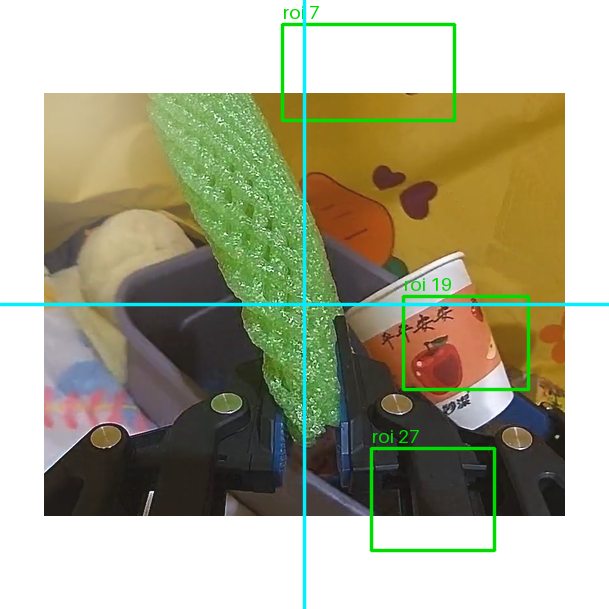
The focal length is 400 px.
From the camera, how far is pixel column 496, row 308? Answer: 43cm
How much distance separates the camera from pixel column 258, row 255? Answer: 9cm
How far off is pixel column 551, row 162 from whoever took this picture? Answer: 32cm
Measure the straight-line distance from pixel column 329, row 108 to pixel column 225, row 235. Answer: 38cm
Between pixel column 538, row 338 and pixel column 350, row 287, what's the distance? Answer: 25cm
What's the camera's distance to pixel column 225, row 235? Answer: 9cm
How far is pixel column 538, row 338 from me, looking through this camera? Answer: 41cm
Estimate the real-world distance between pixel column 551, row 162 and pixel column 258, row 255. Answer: 37cm
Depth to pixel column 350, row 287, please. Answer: 37cm
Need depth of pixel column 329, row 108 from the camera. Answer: 41cm
